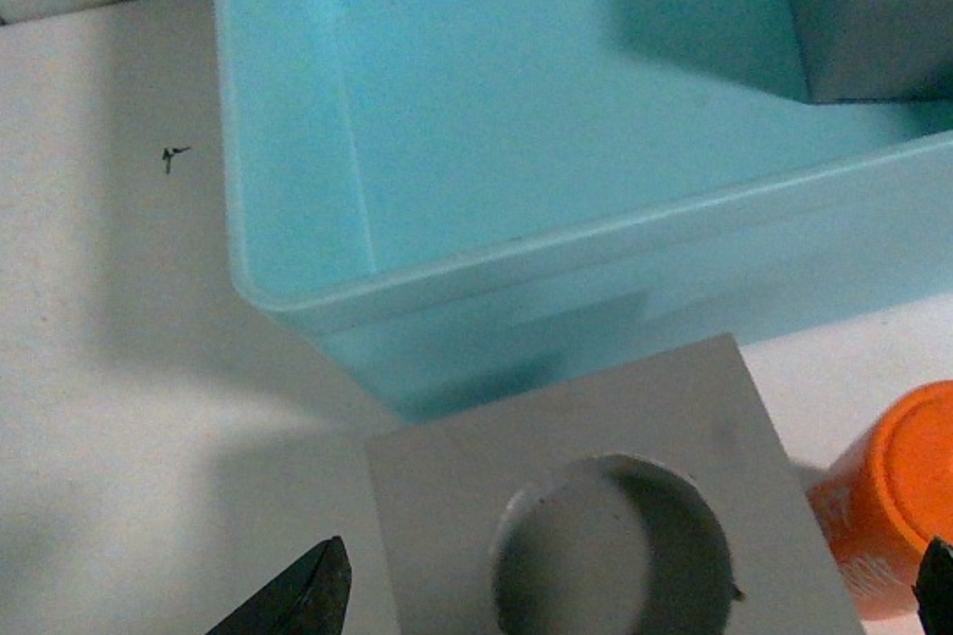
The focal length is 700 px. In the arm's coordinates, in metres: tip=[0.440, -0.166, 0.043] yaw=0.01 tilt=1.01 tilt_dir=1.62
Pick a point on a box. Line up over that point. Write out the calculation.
Box: at (510, 182)
Going straight down, the gripper lands at: (607, 616)
Offset right in the picture ≈ -0.033 m
Offset up in the picture ≈ 0.182 m
Picture right, in the arm's axes = (cos(yaw), sin(yaw)) = (cos(0.01), sin(0.01)) = (1.000, 0.010)
Picture up, in the arm's axes = (-sin(yaw), cos(yaw)) = (-0.010, 1.000)
Move = offset right · picture right + offset up · picture up = -0.033 · (1.000, 0.010) + 0.182 · (-0.010, 1.000) = (-0.035, 0.182) m
New position = tip + move = (0.440, -0.166) + (-0.035, 0.182) = (0.405, 0.016) m
Distance to move = √((-0.035)² + 0.182²) = 0.185 m
Lined up to begin with (within 0.02 m)? 0.185 ≥ 0.02, so no
